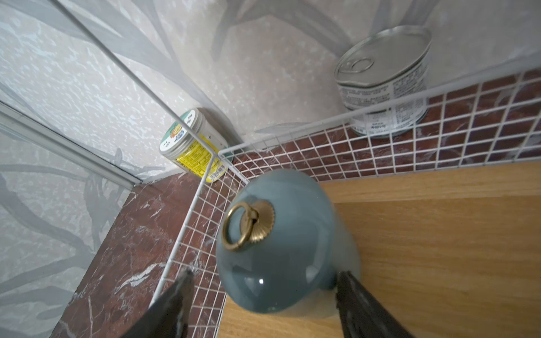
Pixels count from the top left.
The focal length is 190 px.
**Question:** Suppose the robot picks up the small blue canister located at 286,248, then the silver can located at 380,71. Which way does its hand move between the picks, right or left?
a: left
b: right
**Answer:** b

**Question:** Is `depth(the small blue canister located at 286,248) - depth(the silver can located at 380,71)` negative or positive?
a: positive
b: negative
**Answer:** b

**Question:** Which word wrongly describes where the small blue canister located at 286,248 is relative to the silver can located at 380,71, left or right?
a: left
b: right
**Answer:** b

